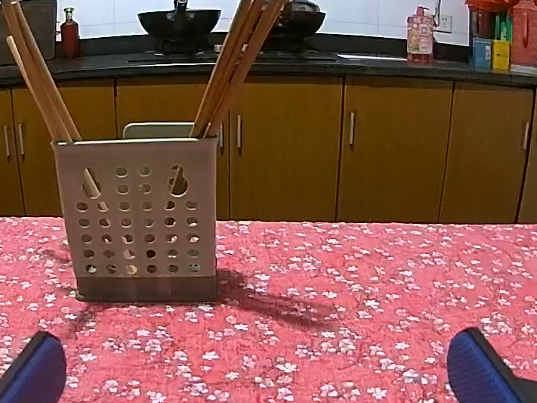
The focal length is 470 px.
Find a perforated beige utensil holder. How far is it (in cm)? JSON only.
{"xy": [140, 241], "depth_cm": 38.0}
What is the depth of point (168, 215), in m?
0.374
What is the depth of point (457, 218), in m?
1.740
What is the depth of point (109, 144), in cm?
34.3
